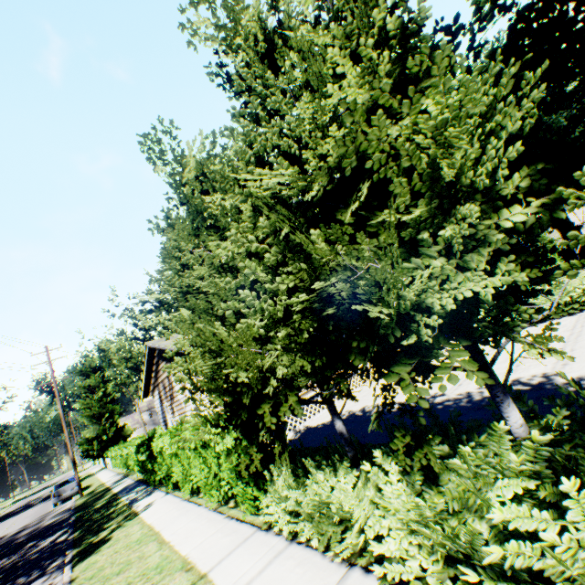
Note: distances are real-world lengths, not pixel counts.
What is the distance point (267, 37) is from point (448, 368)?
166 inches

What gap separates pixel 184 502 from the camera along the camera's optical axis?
9.49 m

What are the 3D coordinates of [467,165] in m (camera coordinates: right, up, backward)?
(1.24, 0.90, -2.08)

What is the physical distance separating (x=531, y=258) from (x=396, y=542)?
3.27 m

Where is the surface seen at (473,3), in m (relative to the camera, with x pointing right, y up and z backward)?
(1.38, 2.20, -2.22)

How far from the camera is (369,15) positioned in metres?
2.42

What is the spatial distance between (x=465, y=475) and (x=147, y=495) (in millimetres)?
14359

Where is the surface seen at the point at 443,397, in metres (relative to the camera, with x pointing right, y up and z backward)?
(4.52, -3.13, -8.74)

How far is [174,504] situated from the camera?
978 centimetres

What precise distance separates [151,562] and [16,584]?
707cm

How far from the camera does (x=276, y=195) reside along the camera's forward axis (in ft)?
10.7

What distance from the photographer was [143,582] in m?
5.65

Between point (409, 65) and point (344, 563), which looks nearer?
point (409, 65)

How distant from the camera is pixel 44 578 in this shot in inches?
340

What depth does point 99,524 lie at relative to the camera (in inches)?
453

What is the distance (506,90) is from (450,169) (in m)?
0.55

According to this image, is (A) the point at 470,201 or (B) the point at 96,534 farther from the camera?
(B) the point at 96,534

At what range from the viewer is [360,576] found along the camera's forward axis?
3555 millimetres

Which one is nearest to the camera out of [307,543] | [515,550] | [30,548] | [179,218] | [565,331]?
[515,550]

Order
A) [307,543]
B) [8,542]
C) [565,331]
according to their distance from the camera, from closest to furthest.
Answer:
[307,543], [565,331], [8,542]

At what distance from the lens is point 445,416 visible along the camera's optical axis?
7.32 m

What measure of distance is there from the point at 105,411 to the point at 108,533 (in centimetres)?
3883

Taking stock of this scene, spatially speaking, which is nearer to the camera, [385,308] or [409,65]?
[409,65]
